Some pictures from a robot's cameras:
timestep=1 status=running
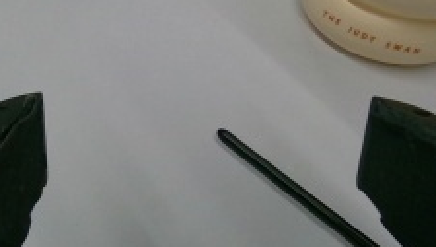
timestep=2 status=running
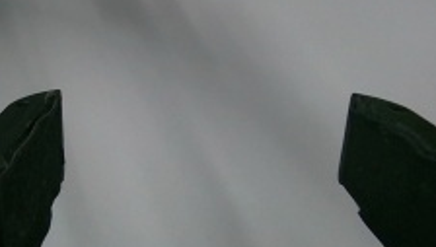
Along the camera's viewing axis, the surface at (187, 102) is 28 cm out.
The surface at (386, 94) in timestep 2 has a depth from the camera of 28 cm.
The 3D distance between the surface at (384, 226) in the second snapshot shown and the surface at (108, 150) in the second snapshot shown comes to 19 cm.
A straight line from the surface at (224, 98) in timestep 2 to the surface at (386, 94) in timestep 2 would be 10 cm long.
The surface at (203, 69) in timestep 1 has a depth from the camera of 24 cm.
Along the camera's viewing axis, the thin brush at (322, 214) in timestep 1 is 19 cm out.
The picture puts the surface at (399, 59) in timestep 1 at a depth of 24 cm.
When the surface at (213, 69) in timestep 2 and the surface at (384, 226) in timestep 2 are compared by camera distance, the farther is the surface at (213, 69) in timestep 2.
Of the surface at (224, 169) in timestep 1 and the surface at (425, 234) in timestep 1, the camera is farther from the surface at (224, 169) in timestep 1.
